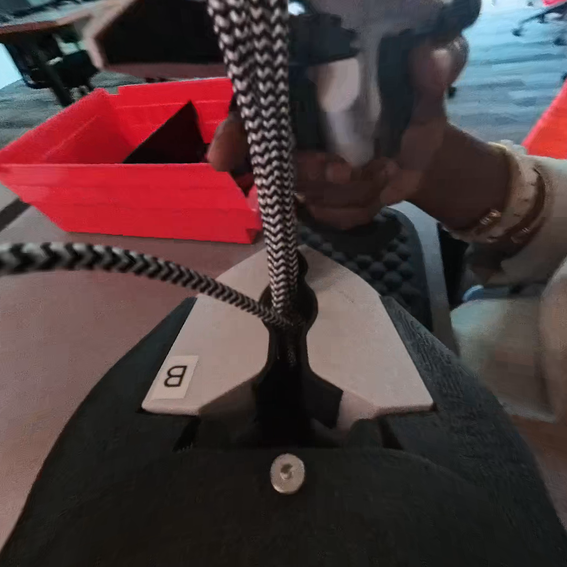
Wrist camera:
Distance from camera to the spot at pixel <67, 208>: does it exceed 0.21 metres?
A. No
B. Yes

B. Yes

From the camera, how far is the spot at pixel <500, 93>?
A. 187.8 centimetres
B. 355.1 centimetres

A. 187.8 centimetres

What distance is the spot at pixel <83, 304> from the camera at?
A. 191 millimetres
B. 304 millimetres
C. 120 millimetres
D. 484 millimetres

B. 304 millimetres

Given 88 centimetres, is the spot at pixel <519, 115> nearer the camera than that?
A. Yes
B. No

B. No

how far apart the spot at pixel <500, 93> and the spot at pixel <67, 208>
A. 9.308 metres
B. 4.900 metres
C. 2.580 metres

C. 2.580 metres

